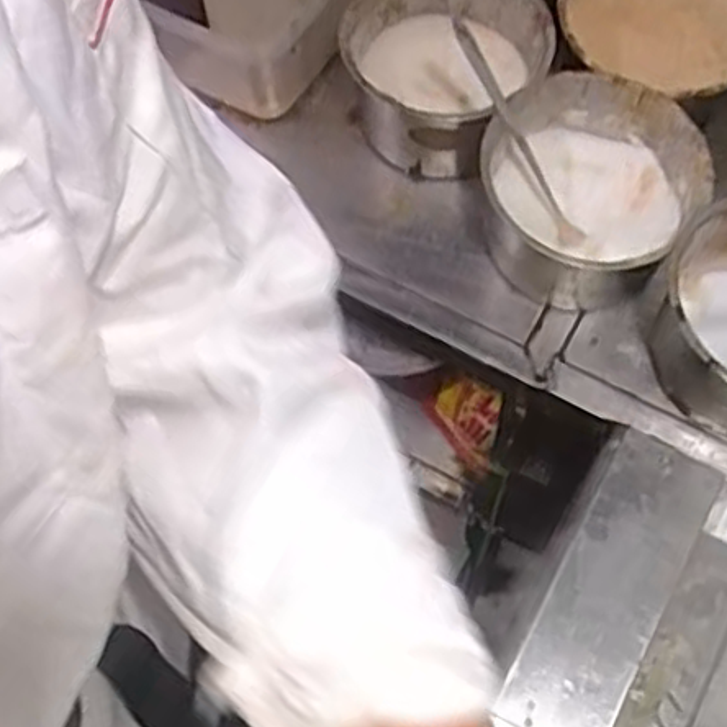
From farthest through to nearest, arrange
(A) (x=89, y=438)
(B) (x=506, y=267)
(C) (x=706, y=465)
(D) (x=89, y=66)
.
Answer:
(B) (x=506, y=267) → (C) (x=706, y=465) → (A) (x=89, y=438) → (D) (x=89, y=66)

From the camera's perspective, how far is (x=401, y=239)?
0.744 meters

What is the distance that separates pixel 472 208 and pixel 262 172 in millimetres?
368

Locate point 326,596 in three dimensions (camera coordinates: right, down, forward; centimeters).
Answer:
(-1.2, 8.0, 33.9)

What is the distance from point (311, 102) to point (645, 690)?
516 mm

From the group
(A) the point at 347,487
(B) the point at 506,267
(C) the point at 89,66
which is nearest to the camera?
(C) the point at 89,66

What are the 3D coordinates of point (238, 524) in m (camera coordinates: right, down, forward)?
(-0.043, 0.055, 0.343)

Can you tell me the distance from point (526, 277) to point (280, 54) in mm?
243

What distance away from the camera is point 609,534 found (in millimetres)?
633

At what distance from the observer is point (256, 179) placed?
1.292ft

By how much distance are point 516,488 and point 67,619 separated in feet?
1.886

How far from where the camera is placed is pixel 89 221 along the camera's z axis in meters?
0.287

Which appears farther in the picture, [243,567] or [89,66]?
[243,567]

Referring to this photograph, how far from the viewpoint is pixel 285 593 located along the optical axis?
1.111 ft

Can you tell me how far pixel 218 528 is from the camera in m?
0.348

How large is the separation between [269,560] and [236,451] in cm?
3.9

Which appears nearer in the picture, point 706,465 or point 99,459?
point 99,459

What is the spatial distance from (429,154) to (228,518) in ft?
1.456

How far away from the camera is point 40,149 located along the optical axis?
0.252 meters

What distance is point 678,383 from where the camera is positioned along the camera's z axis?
677mm

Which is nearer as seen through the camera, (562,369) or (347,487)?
(347,487)

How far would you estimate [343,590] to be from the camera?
1.119ft

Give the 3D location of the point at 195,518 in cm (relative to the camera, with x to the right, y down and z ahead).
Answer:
(-6.0, 5.5, 35.6)
